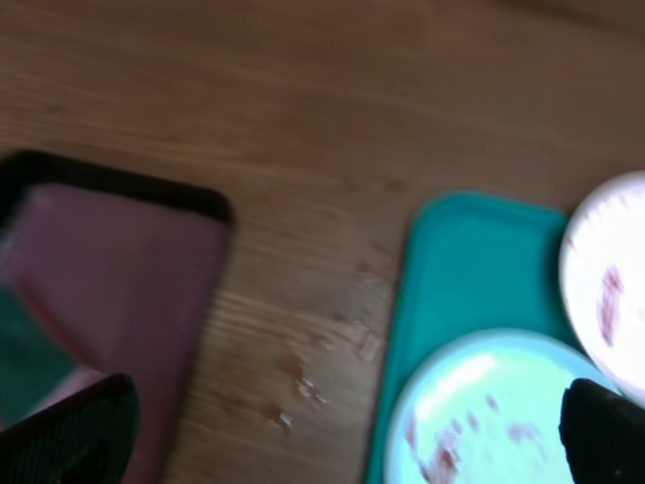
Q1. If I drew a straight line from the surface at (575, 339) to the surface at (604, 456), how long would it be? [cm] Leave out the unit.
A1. 29.5

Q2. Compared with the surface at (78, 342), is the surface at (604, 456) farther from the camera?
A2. No

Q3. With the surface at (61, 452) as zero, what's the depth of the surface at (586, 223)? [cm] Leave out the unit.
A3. 25.1

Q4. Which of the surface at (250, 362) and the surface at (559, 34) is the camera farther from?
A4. surface at (559, 34)

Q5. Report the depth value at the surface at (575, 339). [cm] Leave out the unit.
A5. 33.0

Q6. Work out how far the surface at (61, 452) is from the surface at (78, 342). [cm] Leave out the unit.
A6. 28.7

